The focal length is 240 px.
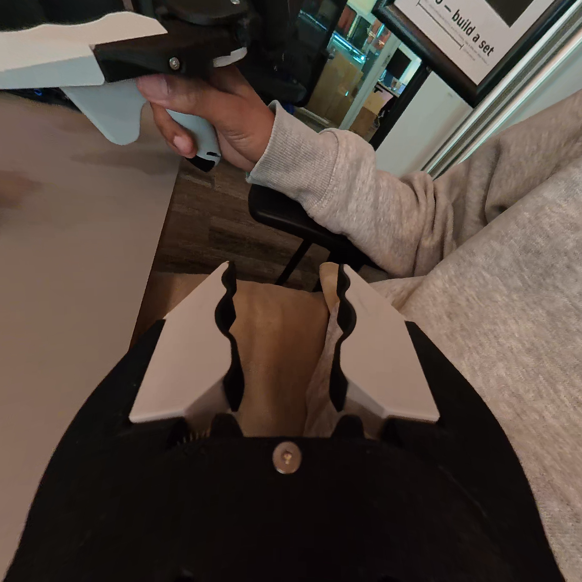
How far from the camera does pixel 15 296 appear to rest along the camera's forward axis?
0.12 m

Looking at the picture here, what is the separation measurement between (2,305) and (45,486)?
118 mm

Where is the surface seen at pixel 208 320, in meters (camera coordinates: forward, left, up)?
(0.091, 0.031, -0.011)

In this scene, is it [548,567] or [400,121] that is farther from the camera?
[400,121]

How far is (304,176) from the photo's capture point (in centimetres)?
23.7

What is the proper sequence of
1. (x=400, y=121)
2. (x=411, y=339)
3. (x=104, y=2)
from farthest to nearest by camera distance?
(x=400, y=121), (x=104, y=2), (x=411, y=339)

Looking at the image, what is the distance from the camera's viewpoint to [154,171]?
0.23m

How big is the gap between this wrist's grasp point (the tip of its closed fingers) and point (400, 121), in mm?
3100

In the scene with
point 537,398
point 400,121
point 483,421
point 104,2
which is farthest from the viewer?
point 400,121

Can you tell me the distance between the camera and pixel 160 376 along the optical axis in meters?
0.07

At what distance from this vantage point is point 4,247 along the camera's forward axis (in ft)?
0.44

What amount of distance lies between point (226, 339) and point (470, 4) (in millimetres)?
622

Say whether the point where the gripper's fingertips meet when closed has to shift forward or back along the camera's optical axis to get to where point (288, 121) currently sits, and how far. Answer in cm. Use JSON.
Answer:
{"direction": "forward", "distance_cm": 6.1}

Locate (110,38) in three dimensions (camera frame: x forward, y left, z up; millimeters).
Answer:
(123, 91, 127)

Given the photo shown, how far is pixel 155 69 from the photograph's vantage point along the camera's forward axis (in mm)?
134

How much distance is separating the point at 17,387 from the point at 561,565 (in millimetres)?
242

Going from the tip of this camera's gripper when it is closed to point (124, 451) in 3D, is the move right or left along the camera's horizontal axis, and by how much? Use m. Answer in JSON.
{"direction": "left", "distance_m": 0.037}

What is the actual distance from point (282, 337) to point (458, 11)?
578 mm

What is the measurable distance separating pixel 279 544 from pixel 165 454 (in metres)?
0.03

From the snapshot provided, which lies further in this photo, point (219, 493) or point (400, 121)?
point (400, 121)

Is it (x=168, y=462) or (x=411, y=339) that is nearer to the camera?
(x=168, y=462)

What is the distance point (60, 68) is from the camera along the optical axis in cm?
12.0

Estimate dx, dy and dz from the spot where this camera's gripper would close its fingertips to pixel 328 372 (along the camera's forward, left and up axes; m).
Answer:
(0.022, -0.027, -0.073)

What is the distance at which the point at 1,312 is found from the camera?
11.7cm

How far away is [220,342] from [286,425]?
0.357 feet

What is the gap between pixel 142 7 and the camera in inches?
6.02

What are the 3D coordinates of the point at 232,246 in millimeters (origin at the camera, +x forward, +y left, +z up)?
(1237, 299, 226)
